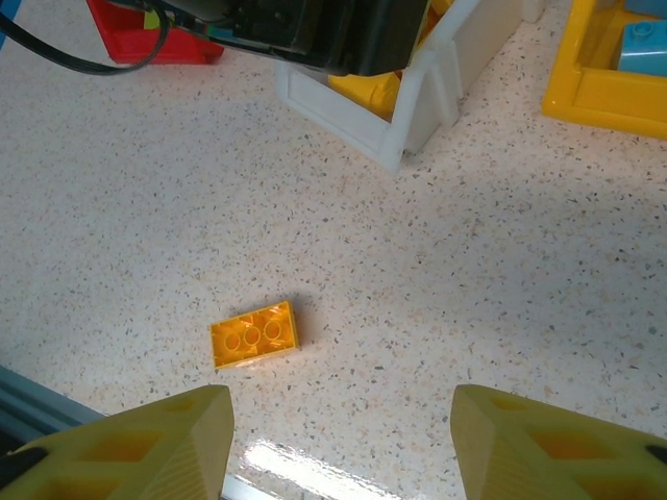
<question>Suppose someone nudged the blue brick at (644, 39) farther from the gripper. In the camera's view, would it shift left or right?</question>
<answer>right</answer>
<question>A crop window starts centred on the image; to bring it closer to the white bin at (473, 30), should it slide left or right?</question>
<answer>right</answer>
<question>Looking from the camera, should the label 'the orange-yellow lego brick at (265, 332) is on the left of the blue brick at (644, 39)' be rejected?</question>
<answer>no</answer>
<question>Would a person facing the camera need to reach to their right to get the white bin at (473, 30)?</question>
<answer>no</answer>
